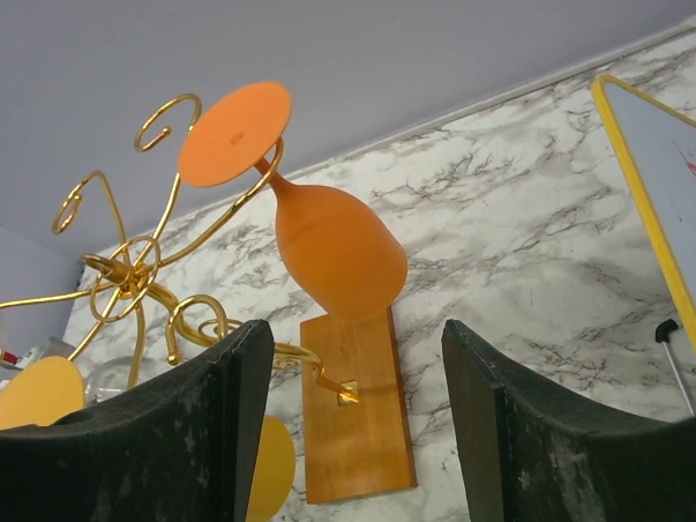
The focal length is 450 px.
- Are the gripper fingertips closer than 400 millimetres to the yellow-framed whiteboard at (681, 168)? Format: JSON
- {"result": true}
